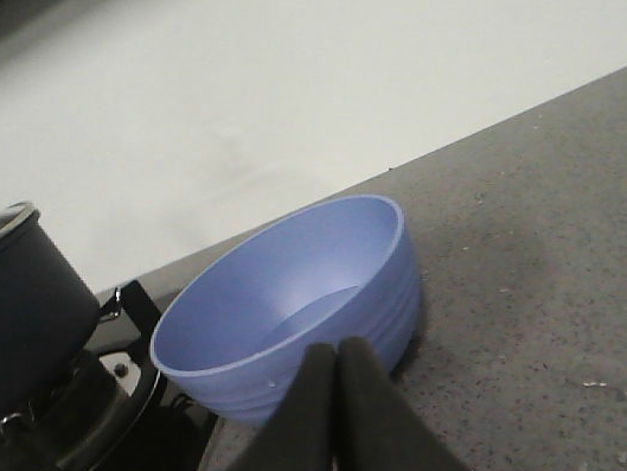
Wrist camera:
**Of the periwinkle ribbed bowl seen at (293, 309) and the spot at (410, 369), is the latter farther from the camera? Answer yes or no.**
no

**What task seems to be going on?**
Possibly reaching for a bowl

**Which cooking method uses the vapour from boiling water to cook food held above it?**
Steaming

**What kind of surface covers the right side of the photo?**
A speckled grey-brown countertop

**Say the depth of the spot at (91, 305). I need it in m. Number only.**
0.406

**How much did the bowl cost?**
Can't tell from the photo

**Quick one: depth of the spot at (301, 161), in m? Number only.**
0.589

